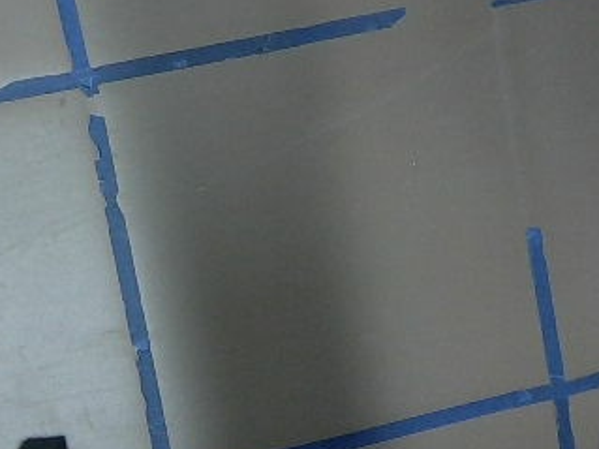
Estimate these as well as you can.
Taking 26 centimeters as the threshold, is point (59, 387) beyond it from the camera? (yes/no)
Yes
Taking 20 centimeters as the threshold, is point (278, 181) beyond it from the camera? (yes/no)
Yes
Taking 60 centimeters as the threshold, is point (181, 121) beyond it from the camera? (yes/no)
No
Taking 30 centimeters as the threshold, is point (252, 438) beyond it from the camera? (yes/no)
Yes
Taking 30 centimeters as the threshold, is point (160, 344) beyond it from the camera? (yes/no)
Yes
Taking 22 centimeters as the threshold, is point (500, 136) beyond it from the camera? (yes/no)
Yes
